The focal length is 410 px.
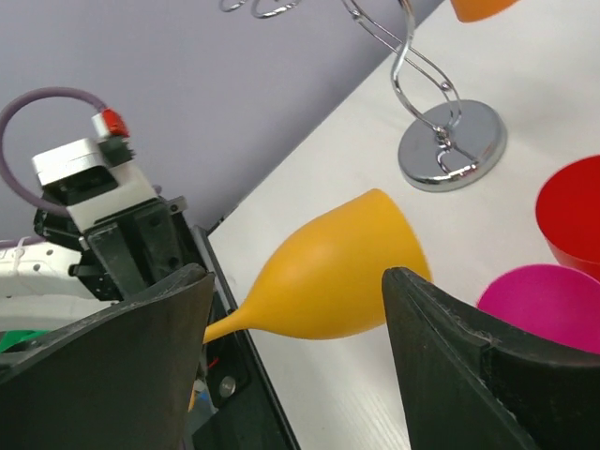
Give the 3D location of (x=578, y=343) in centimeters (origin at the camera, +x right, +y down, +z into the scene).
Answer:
(21.3, 9.0, 30.3)

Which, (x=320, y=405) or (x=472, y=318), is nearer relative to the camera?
(x=472, y=318)

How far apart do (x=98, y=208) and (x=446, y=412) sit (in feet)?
0.89

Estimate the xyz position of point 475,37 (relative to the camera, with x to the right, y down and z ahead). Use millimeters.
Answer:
(286, -306, 648)

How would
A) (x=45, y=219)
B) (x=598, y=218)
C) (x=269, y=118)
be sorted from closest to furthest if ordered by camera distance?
(x=598, y=218), (x=45, y=219), (x=269, y=118)

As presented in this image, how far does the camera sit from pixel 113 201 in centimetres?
29.0

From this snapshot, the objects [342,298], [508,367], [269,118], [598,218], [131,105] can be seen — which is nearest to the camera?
[508,367]

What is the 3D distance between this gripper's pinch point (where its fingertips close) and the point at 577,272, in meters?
0.20

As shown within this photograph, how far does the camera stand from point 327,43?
29.74 inches

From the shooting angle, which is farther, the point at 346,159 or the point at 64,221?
the point at 346,159

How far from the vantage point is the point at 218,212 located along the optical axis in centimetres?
86.1

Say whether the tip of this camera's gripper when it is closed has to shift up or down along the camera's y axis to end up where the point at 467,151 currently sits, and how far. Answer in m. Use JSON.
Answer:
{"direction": "up", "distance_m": 0.115}

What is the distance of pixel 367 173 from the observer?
0.64 metres

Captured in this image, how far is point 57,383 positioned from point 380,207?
0.669ft

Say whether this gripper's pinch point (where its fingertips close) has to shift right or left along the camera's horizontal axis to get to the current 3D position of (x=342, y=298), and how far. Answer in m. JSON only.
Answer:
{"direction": "right", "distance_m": 0.025}

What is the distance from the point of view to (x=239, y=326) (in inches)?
9.90

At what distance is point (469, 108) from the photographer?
1.864 ft

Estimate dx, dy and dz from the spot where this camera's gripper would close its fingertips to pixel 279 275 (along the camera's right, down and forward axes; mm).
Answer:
(-11, 12, 90)

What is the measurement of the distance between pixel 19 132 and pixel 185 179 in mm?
274

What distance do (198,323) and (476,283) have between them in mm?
398

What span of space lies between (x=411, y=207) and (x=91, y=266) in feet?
1.31

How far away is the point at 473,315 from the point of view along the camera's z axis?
9.3cm

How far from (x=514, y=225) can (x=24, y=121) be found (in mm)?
711

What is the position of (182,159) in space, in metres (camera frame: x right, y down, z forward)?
(-0.222, -0.124, 0.766)

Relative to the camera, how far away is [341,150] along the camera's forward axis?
707mm

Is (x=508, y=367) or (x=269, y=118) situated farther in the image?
(x=269, y=118)

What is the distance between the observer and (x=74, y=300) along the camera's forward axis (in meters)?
0.50
